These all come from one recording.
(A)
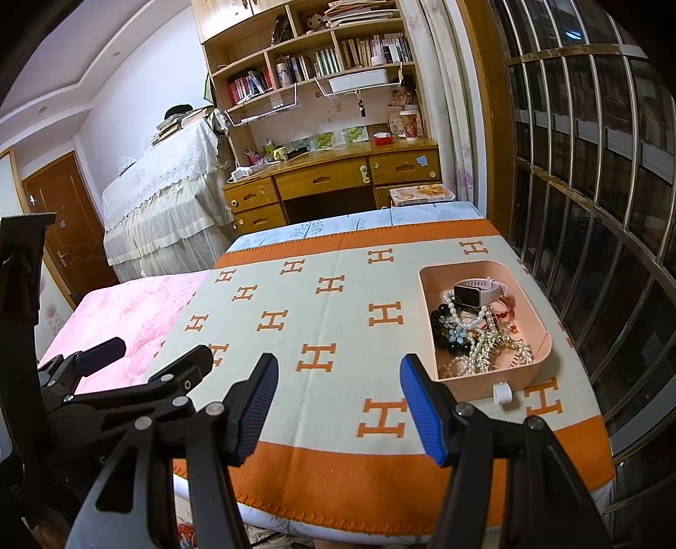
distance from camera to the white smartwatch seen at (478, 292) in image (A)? 27.1 cm.
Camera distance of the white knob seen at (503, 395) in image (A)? Roughly 18.6 cm.
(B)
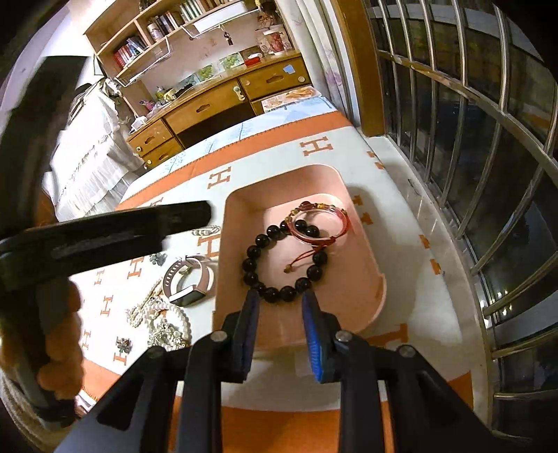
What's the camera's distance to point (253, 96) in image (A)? It's roughly 119.6 cm from the lens.
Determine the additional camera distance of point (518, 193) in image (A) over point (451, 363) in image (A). 51.3 cm.
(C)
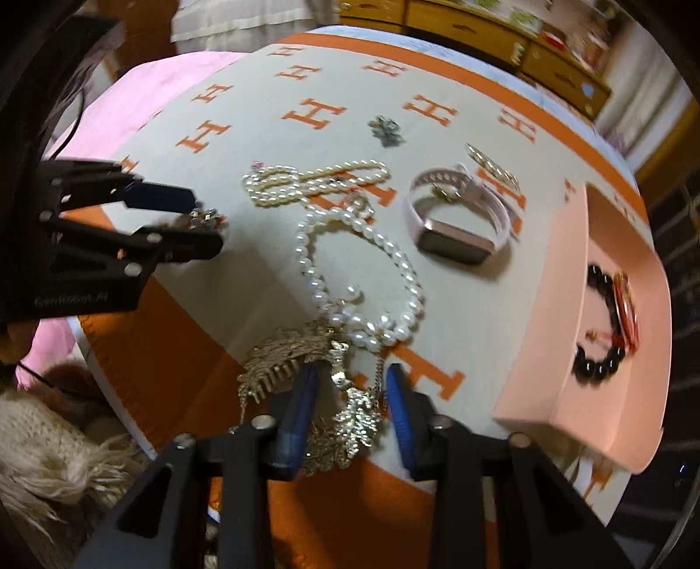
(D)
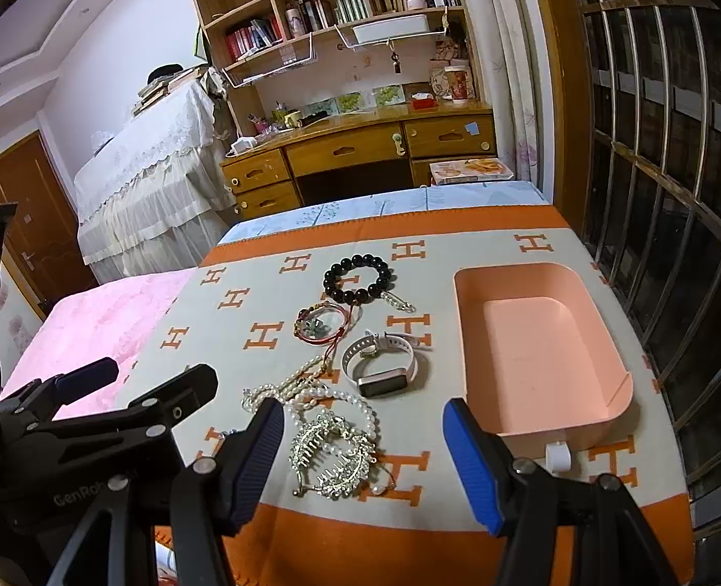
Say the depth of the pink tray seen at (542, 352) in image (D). It's 25.1 cm away.
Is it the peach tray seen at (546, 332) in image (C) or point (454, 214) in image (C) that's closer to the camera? The peach tray seen at (546, 332) in image (C) is in front.
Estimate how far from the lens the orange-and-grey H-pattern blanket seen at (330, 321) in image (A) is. Looks like 36.5 cm.
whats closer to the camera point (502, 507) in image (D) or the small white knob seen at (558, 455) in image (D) Should be point (502, 507) in image (D).
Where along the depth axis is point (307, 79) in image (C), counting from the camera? It's 22.3 cm away.
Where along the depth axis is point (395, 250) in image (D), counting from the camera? 43.7 cm or so.
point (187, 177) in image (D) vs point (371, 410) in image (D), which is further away point (187, 177) in image (D)
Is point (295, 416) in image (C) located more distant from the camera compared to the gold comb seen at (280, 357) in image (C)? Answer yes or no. No.
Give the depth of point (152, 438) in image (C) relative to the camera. Somewhere near 11.1 cm.
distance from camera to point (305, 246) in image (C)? It's 15.1 cm away.
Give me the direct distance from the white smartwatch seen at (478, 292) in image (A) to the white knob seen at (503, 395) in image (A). Close to 12.7 cm.
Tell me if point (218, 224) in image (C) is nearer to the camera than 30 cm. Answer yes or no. Yes.
